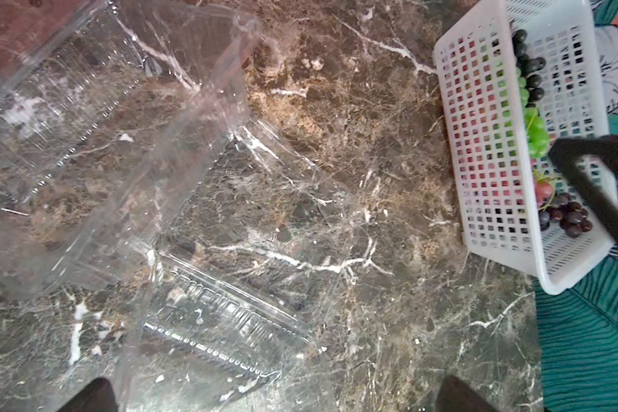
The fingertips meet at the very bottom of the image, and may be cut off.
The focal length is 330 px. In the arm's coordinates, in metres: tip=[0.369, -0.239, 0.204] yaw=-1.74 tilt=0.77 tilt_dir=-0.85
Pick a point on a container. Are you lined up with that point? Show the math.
Container: pixel (57, 182)
Where the gripper would land if lowered vertically: (146, 300)
Offset right in the image ≈ -0.061 m
Offset up in the image ≈ 0.081 m
Image right, in the arm's axes = (cos(yaw), sin(yaw)) = (cos(-1.74), sin(-1.74)) = (-0.168, -0.986)
Image up, in the arm's axes = (-sin(yaw), cos(yaw)) = (0.986, -0.168)
Move = offset right × image right + offset up × image up = -0.061 × (-0.168, -0.986) + 0.081 × (0.986, -0.168) = (0.090, 0.047) m
Target = tip + move = (0.369, -0.239) + (0.090, 0.047) = (0.459, -0.192) m
Distance to move = √(0.090² + 0.047²) = 0.102 m
Lined up (within 0.02 m)? 0.102 ≥ 0.02, so no
